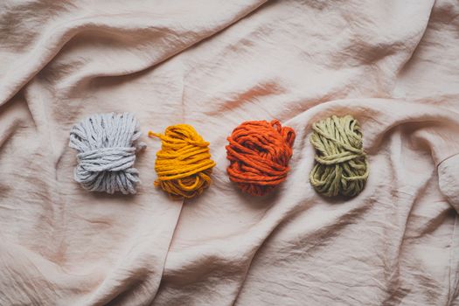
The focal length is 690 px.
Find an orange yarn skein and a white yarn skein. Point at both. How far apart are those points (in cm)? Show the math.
Orange yarn skein: pixel (260, 156), depth ≈ 68.3 cm
White yarn skein: pixel (107, 152), depth ≈ 68.1 cm
Offset across the image ≈ 15.2 cm
Depth offset = 68.3 - 68.1 = 0.2 cm
Distance = √(offset across the image² + depth offset²) = √(15.2² + 0.2²) = 15.2 cm
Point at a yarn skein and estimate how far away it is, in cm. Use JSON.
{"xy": [338, 157], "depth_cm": 68.7}
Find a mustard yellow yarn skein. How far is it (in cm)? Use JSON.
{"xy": [183, 162], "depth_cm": 68.7}
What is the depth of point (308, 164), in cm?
71.4
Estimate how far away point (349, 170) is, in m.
0.69
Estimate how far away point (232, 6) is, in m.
0.72
